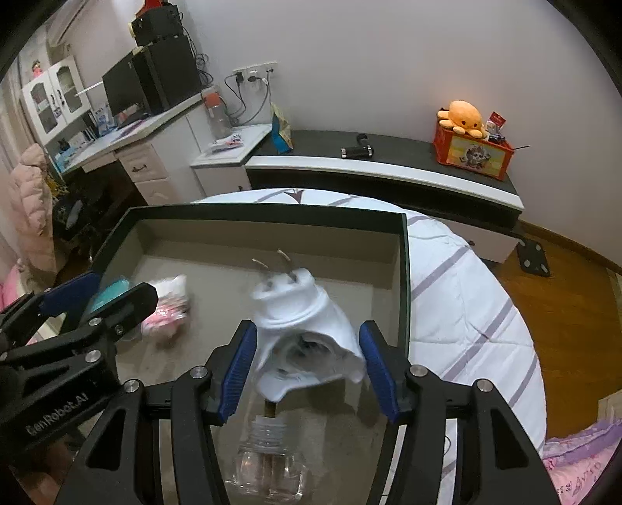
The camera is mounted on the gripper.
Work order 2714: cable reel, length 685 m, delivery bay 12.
Q: Answer this for the image: the tray seen at (404,272) closer to the camera than the white striped bedcover seen at (467,303)?
A: Yes
Q: How far is the tray seen at (404,272) to the surface at (145,156)?
A: Somewhere around 1.110 m.
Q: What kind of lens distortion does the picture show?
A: It has a wide fisheye look, with curved lines and dark corners.
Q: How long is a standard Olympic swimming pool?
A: 50 metres
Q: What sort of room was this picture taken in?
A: A bedroom with a desk
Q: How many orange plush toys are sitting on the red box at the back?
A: One
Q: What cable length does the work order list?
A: The work order lists a cable length of 685 m.
